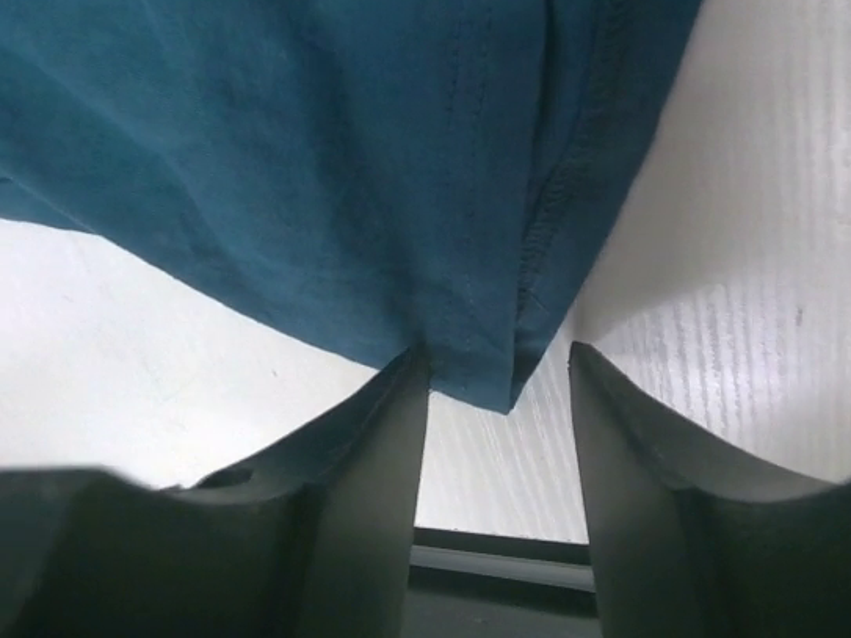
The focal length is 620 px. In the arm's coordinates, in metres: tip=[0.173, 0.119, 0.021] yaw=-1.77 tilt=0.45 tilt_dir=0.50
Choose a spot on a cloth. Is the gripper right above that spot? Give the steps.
Cloth: pixel (367, 119)
Spot straight below the gripper: (501, 344)
Error right in the image ~ -0.030 m
Error up in the image ~ 0.053 m
Image right, in the arm's axes = (cos(yaw), sin(yaw)) = (cos(-1.77), sin(-1.77)) = (-0.198, -0.980)
Image up, in the arm's axes = (-sin(yaw), cos(yaw)) = (0.980, -0.198)
Move = error right * image right + error up * image up = -0.030 * (-0.198, -0.980) + 0.053 * (0.980, -0.198) = (0.058, 0.019) m
Target = tip + move = (0.173, 0.119) + (0.058, 0.019) = (0.231, 0.138) m
Length of the move = sqrt(0.058**2 + 0.019**2) = 0.061 m
Lined up (within 0.02 m)? 0.061 >= 0.02, so no
